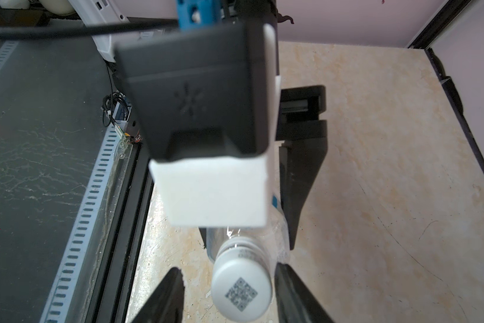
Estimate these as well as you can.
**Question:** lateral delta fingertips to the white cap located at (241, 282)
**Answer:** Right: 0.2 in

